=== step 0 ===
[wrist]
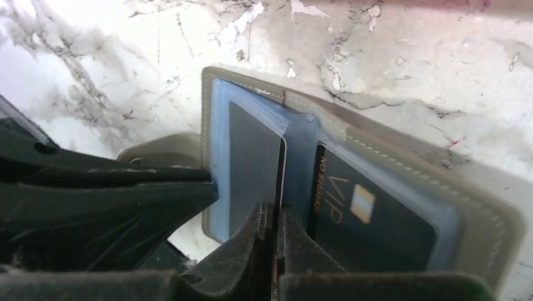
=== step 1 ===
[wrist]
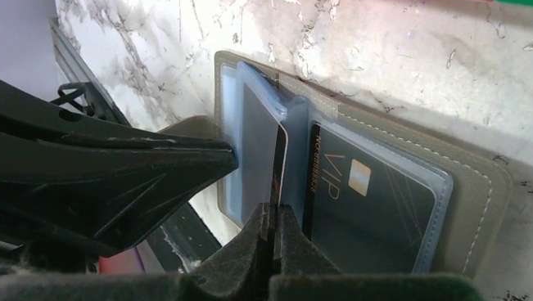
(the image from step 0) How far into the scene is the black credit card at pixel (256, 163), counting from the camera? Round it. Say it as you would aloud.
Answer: Sixteen centimetres
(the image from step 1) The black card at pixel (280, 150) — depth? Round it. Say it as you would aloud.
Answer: Fifteen centimetres
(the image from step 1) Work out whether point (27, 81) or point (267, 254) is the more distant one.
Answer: Point (27, 81)
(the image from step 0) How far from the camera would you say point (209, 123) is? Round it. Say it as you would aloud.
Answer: Nineteen centimetres
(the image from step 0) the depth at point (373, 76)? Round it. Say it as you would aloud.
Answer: Fourteen centimetres
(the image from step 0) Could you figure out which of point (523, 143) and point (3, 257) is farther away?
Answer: Point (3, 257)
